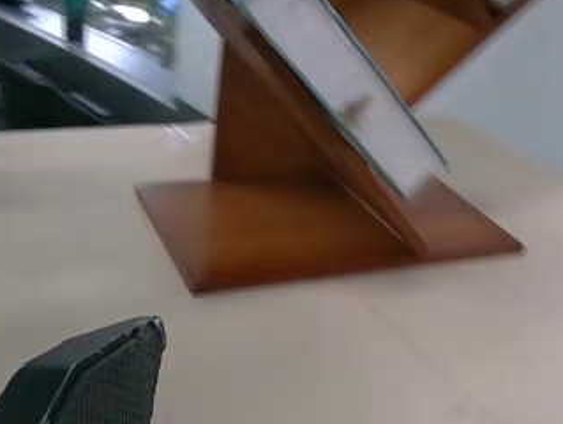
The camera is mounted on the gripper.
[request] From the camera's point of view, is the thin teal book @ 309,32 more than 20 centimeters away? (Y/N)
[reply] Y
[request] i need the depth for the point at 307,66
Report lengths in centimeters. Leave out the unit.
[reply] 34.4
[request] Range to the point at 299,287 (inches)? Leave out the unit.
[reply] 18.4
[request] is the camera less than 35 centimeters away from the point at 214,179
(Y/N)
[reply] N
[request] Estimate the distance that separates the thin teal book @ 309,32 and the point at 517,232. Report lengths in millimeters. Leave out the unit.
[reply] 335
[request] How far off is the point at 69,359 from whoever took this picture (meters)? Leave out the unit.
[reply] 0.080
